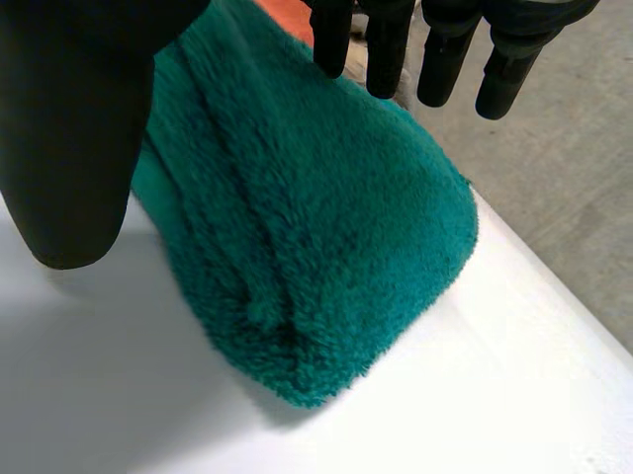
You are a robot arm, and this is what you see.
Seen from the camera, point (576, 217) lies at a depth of sixty-seven centimetres.
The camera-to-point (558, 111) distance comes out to seventy centimetres.
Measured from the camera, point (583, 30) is sixty-nine centimetres away.
